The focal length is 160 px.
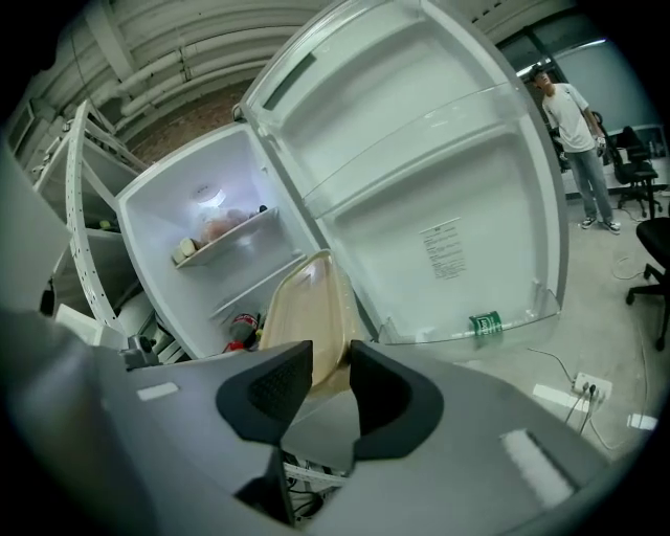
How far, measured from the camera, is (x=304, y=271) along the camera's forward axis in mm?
214

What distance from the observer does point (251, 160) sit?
44.8 cm

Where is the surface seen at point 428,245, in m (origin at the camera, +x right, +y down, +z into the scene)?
(0.169, -0.038, 0.257)

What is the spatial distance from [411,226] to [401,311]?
7.76 inches

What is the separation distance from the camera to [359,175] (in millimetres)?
223

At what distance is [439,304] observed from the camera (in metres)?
0.294

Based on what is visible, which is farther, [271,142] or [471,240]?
[271,142]

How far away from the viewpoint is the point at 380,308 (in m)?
0.351

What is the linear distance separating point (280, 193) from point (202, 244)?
323mm

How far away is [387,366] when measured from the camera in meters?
0.068

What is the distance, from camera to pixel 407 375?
5.9 cm

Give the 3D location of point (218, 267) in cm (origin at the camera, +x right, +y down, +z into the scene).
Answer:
(-56.3, 0.4, 66.5)

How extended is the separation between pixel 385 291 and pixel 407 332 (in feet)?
0.420

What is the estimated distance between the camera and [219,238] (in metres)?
0.442

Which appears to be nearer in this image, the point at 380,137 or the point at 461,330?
the point at 380,137

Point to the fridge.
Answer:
(179, 200)

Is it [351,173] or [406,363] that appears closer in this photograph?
[406,363]

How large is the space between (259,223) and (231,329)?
0.411m
